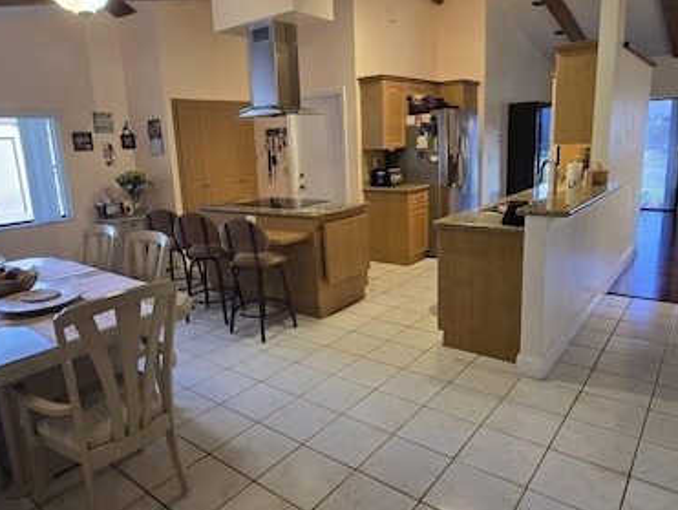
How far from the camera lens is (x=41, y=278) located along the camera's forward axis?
2.89 metres

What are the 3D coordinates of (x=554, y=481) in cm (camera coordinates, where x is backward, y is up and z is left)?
(-219, -97, -92)

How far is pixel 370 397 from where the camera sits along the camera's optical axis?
9.56ft

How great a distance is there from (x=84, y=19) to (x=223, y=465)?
516cm

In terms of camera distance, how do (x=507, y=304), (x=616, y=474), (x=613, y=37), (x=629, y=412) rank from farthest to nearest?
(x=613, y=37) → (x=507, y=304) → (x=629, y=412) → (x=616, y=474)

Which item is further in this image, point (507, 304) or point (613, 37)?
point (613, 37)

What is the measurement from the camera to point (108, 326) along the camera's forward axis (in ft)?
6.69

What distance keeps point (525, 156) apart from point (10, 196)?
22.3 ft

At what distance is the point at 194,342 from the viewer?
12.5 feet

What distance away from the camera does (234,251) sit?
152 inches

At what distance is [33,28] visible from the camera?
16.8 ft

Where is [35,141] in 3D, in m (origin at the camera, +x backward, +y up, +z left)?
(-5.48, 1.27, 3.40)

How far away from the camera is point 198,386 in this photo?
123 inches

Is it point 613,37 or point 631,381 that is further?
point 613,37

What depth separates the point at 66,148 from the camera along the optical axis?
5.56 m

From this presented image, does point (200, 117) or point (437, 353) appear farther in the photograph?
point (200, 117)

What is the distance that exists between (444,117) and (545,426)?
4150mm

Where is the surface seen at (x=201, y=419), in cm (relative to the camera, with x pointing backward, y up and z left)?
(-274, -90, 76)

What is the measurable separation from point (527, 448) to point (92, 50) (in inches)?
235

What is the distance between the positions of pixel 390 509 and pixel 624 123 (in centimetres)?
423

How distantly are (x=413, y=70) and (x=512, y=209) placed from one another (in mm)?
3751

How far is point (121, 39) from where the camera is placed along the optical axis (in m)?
5.89

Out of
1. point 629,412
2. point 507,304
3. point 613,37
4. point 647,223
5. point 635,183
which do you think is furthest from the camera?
point 647,223
